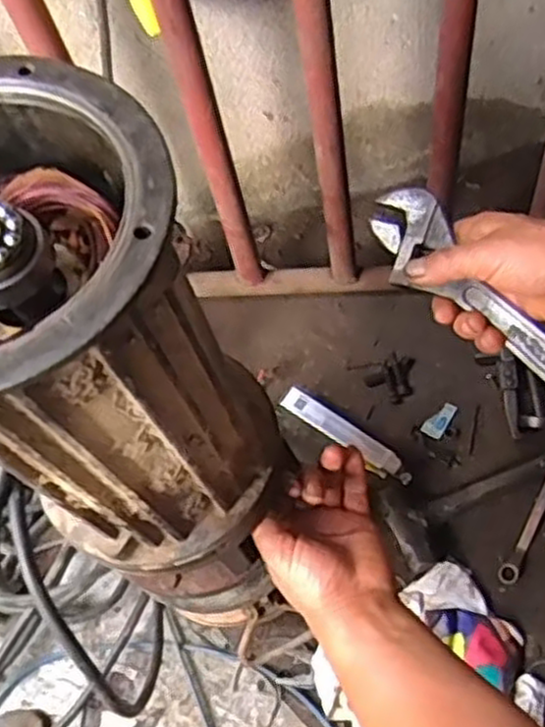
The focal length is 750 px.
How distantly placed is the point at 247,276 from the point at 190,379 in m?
0.584

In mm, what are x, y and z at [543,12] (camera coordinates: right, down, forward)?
(322, -412, 878)

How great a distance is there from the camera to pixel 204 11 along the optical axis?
2.628ft

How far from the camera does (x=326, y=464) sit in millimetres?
578

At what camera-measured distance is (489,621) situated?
30.24 inches

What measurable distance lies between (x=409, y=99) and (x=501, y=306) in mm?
501

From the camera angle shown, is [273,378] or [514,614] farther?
[273,378]

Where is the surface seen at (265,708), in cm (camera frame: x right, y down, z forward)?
(-0.6, 37.2, 78.8)

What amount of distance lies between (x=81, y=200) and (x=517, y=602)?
2.121 ft

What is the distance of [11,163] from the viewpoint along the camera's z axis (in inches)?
15.72

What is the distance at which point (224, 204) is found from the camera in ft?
2.820

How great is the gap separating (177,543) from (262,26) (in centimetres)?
57.3

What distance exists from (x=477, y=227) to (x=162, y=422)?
0.884 feet

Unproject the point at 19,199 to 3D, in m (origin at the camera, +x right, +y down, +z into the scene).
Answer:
(-0.118, -0.076, 0.387)

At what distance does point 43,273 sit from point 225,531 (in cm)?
22.9

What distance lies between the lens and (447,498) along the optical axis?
839mm

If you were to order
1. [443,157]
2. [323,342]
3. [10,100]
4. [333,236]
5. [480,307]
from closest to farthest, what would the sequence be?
1. [10,100]
2. [480,307]
3. [443,157]
4. [333,236]
5. [323,342]

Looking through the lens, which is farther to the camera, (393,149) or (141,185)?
(393,149)

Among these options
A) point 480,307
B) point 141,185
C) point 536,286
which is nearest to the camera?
point 141,185

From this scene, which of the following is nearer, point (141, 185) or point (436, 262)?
point (141, 185)

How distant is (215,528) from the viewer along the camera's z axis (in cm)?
51.5

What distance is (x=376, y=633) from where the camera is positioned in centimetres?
48.5

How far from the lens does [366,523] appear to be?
58.3cm
